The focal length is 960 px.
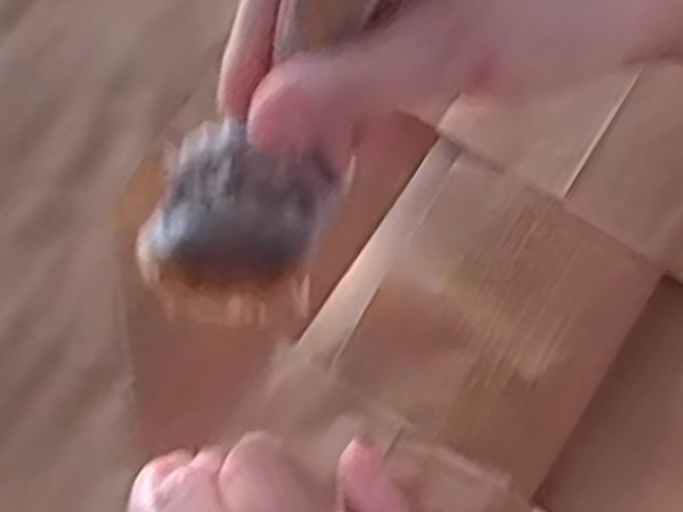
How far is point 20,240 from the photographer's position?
360 millimetres

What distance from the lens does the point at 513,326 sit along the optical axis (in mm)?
330

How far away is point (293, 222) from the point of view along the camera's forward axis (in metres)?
0.289

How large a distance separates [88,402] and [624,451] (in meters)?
0.186

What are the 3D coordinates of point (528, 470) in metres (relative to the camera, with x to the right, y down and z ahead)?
(0.063, 0.071, 0.320)

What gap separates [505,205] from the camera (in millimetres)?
337

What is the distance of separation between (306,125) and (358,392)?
119 mm

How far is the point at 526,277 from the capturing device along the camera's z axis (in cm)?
33.3

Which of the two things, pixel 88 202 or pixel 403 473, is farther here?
pixel 88 202

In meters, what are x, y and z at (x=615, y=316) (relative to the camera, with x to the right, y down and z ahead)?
(0.095, 0.021, 0.328)

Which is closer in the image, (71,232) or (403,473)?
(403,473)

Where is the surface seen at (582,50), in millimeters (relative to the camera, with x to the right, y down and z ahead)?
(61, -52, 238)

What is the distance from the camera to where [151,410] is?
1.138 feet

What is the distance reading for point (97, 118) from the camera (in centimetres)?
37.2

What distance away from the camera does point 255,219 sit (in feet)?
0.929

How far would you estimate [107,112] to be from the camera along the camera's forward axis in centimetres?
37.3

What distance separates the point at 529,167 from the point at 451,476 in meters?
0.110

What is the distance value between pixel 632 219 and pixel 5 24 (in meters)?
0.250

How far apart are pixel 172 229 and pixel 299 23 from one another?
0.081m

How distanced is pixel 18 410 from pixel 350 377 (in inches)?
4.65
